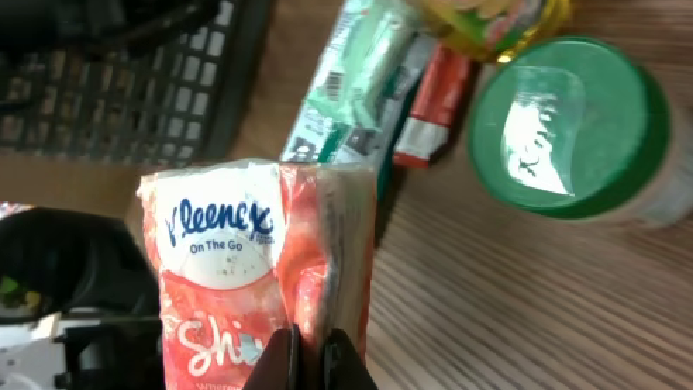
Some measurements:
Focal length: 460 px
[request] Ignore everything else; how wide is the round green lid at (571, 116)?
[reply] 65 millimetres
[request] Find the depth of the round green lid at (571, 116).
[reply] 160 millimetres
